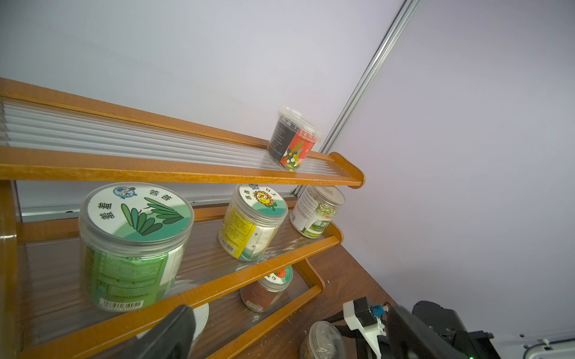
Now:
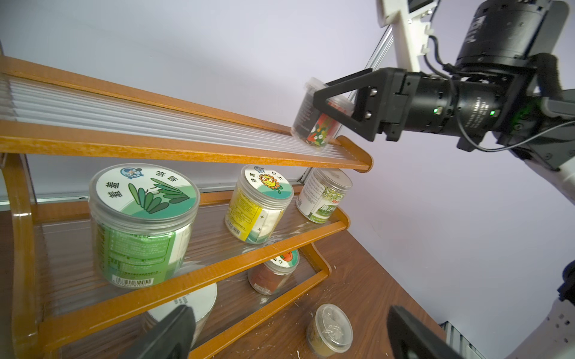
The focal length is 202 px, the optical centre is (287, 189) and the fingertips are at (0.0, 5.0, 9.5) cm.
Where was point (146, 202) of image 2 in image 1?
[139, 223]
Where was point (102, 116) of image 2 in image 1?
[97, 137]
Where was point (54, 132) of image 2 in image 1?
[49, 157]
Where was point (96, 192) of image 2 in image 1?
[87, 213]
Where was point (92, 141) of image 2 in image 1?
[88, 166]
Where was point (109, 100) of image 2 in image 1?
[105, 120]
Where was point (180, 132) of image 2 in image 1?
[176, 152]
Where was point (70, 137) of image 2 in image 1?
[65, 163]
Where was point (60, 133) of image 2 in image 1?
[55, 158]
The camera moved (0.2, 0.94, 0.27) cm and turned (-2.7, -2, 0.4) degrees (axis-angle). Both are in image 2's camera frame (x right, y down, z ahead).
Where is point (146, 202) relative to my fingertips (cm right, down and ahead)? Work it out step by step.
In image 1: (139, 223)
Lens distortion: small, but non-square pixels can throw off triangulation
Depth by eye ≈ 17.5 cm
Right of the camera = (x − centre x) × depth / focal length = (146 − 287) × 17.5 / 202 = -12.2 cm
Down from the camera = (y − centre y) × depth / focal length = (202 − 189) × 17.5 / 202 = 1.1 cm
Offset = (right, down, depth) − fingertips = (-12.2, 1.1, 17.5) − (0.0, 5.0, 9.5) = (-12.2, -3.9, 8.0) cm
Between the fingers? no
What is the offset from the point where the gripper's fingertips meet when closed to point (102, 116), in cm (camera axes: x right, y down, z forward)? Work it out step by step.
In image 1: (97, 137)
Lens distortion: small
Corrected for the turn = (97, 137) rotated by (2.7, 2, -0.4) degrees = (107, 130)
Disparity in y = 130 − 116 = 14 px
Pixels from centre = 130 − 189 = -59 px
Depth = (focal length × move down − pixels from centre × move ahead) / disparity = (202 × 0.94 − (-59) × 0.27) / 14 = (189.88 − (-15.93)) / 14 = 205.81 / 14 = 14.7 cm
Right of the camera ≈ -13.5 cm
Down from the camera ≈ -5.1 cm
Offset = (right, down, depth) − fingertips = (-13.5, -5.1, 14.7) − (0.0, 5.0, 9.5) = (-13.5, -10.1, 5.2) cm
Between the fingers? no
